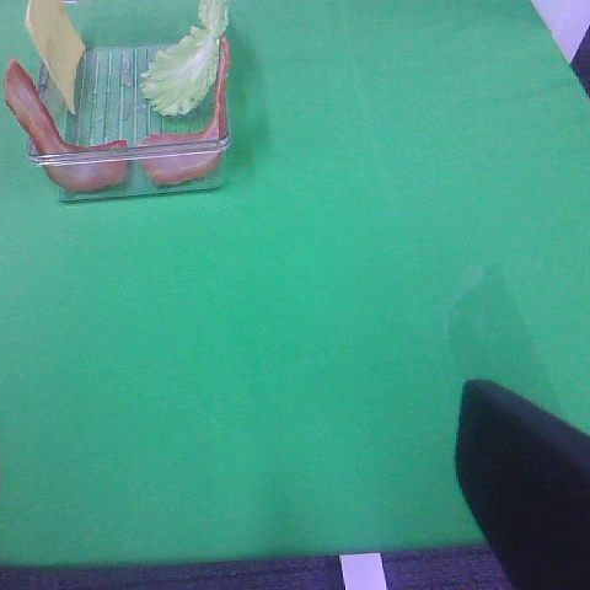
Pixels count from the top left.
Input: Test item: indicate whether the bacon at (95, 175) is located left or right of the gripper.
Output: To bring the tool in line with the bacon at (95, 175), nudge it left.
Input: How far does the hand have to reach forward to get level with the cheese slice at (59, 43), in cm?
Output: Moving straight along its axis, the tool tip reaches the level of the cheese slice at (59, 43) after 41.9cm.
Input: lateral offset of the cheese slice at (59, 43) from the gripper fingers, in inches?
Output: The lateral offset of the cheese slice at (59, 43) from the gripper fingertips is 4.5in to the left.
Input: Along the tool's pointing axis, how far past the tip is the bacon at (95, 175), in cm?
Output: Along the tool axis, the bacon at (95, 175) sits beyond the tool tip by 31.5cm.
